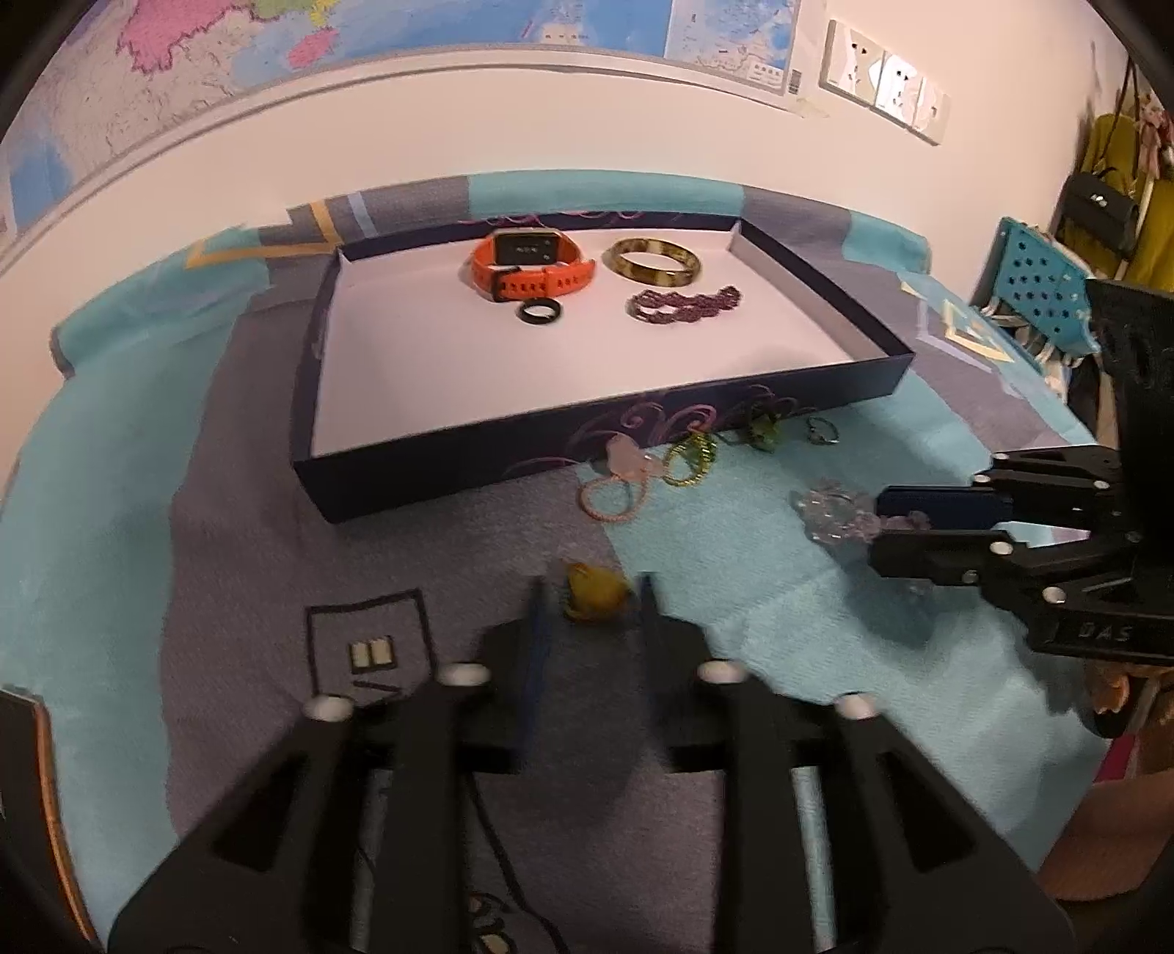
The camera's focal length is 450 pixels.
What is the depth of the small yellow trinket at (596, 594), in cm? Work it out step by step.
Actual span ≈ 1.7 cm
Edges: (596, 623), (598, 566)
Span in the image = √((598 - 596)² + (623 - 566)²) = 57 px
Distance = focal length · actual span / span in the image = 450 · 1.7 / 57 = 13.4 cm
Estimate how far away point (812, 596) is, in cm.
13.8
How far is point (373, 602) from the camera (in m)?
0.122
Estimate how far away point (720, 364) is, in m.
0.214
